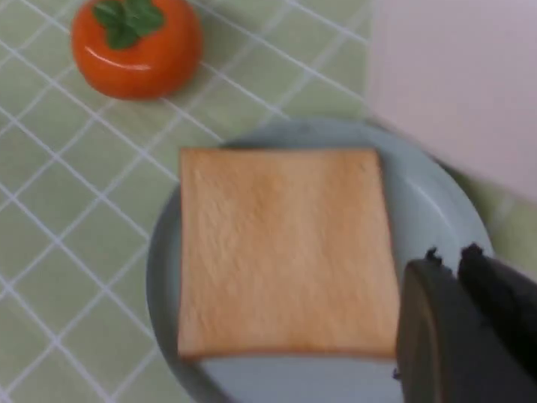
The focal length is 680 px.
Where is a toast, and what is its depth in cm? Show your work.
Position in the image: (290, 285)
Edges: (181, 253), (392, 254)
Size in the image = sqrt((392 - 181)^2 + (254 - 253)^2) = 211 px
Actual size: about 11.3 cm
Distance = focal length * actual size / size in the image = 680 * 11.3 / 211 = 36.4 cm
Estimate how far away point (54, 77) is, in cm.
51.8
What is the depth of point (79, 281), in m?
0.421
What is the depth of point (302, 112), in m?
0.457
